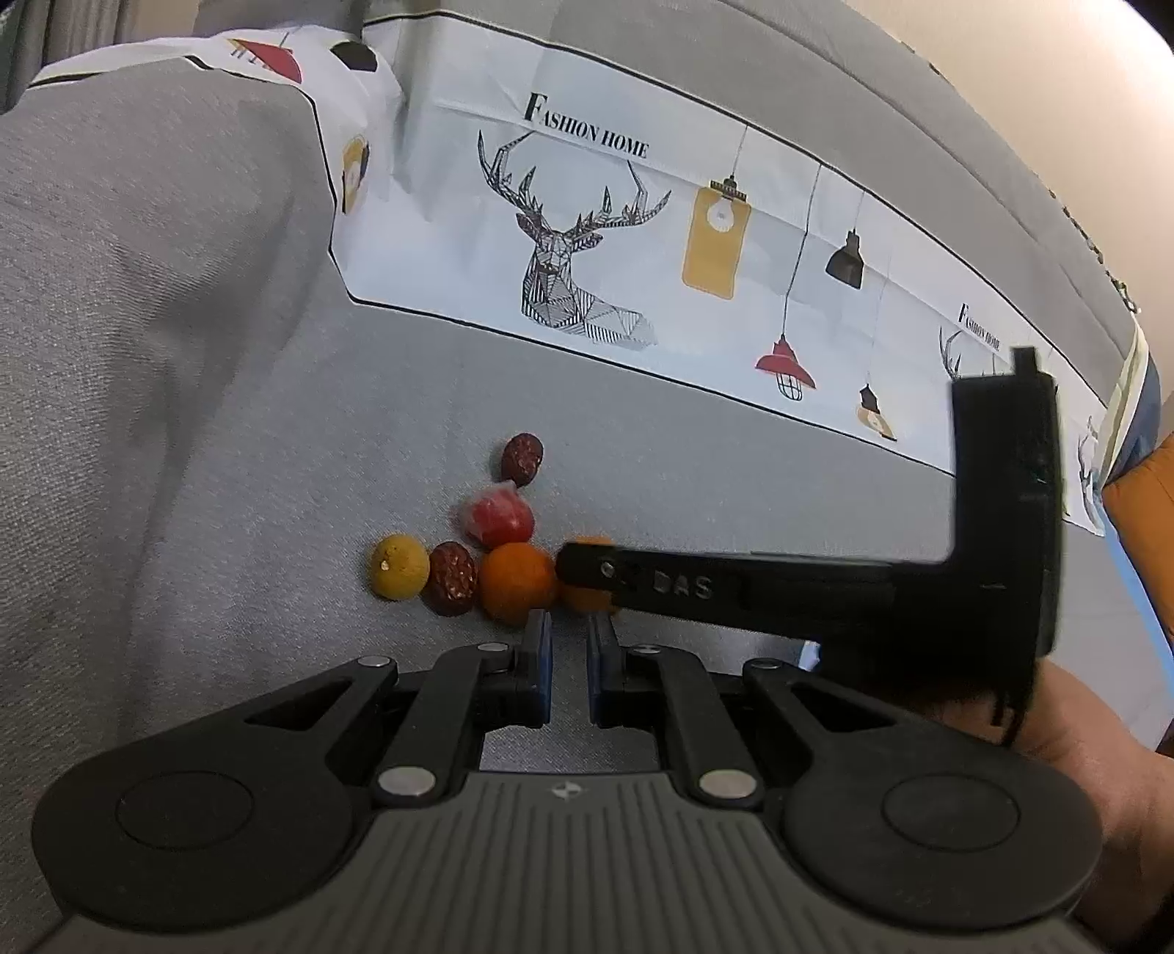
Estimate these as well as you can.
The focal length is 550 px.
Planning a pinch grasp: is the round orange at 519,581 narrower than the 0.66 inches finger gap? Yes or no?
No

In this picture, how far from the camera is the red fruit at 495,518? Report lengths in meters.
It's about 0.256 meters away.

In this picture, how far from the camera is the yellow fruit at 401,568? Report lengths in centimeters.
Around 22.0 centimeters.

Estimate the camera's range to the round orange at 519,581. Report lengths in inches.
Roughly 9.2 inches.

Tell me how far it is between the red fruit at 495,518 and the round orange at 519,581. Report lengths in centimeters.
Roughly 3.7 centimeters in a straight line.

